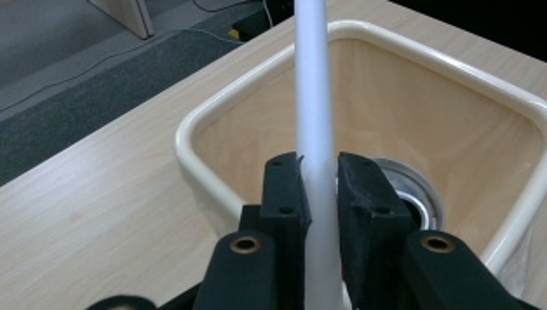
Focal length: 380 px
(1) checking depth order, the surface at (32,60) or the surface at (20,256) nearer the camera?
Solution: the surface at (20,256)
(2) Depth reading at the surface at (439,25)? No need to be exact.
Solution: around 0.5 m
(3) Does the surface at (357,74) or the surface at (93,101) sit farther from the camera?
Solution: the surface at (93,101)
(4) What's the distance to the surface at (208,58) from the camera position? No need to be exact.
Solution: around 1.6 m
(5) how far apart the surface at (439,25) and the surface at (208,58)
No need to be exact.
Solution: around 1.2 m
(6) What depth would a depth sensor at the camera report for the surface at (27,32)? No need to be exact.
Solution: around 1.7 m
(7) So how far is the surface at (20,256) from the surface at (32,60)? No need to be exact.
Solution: around 1.6 m
